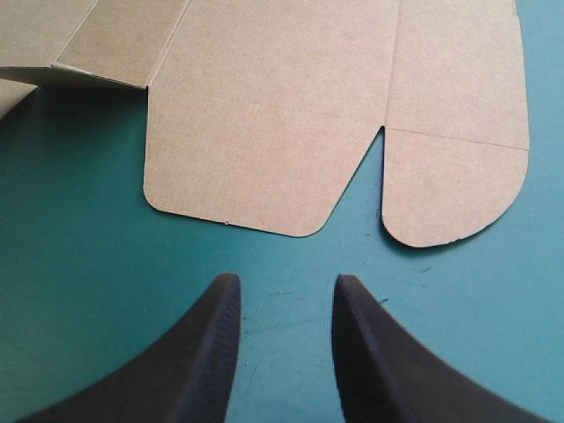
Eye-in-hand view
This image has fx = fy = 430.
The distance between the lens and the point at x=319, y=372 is 23.7 cm.
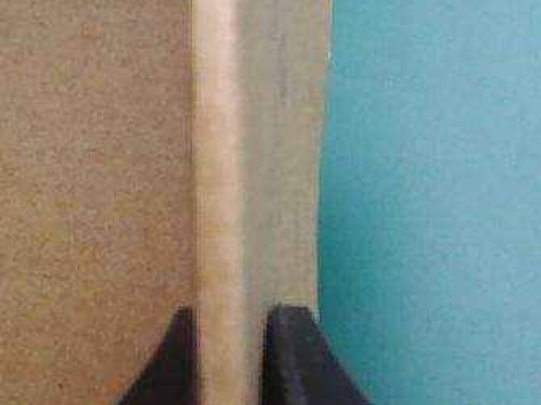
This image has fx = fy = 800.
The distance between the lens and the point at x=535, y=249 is 27.6 cm.
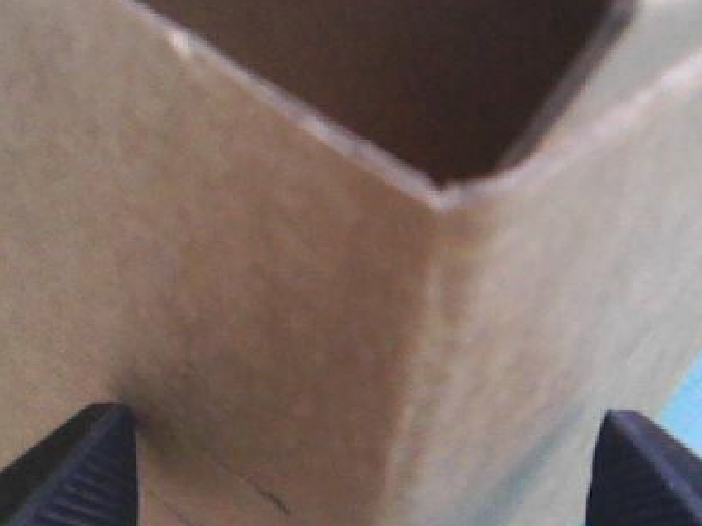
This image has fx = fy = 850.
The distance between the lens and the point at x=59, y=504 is 9.4 cm.
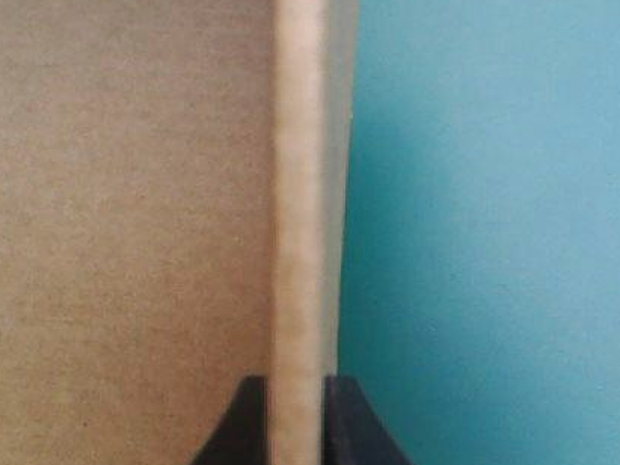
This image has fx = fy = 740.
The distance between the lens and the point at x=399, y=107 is 24.6 cm.
